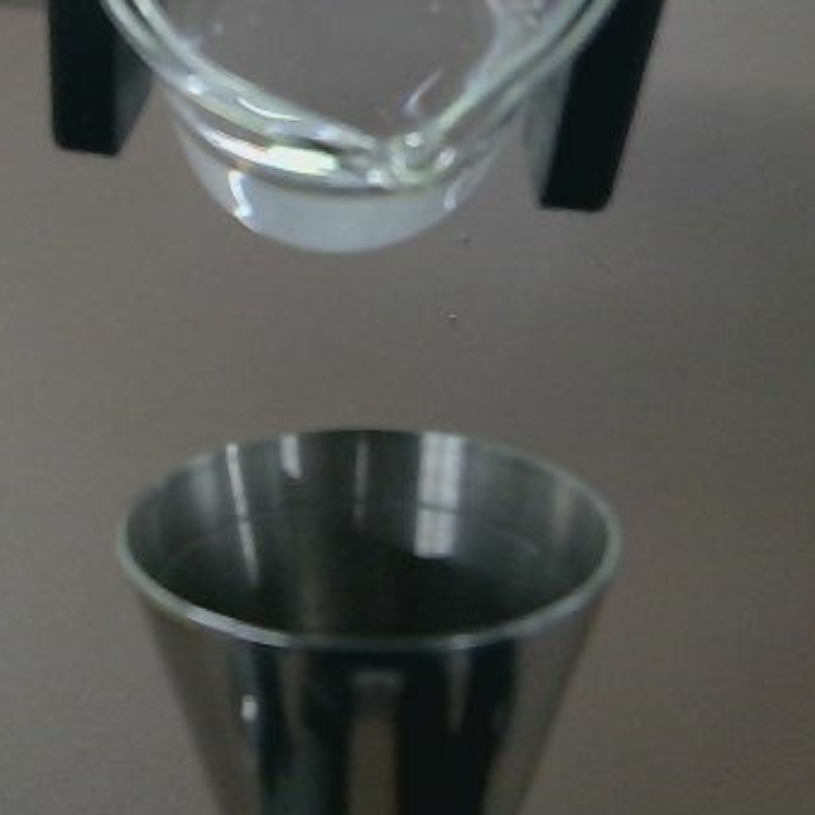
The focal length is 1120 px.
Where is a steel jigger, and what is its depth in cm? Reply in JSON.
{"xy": [373, 599], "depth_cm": 11.8}
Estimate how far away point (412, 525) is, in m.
0.117
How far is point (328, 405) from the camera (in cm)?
42.9
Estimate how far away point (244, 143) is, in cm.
14.5
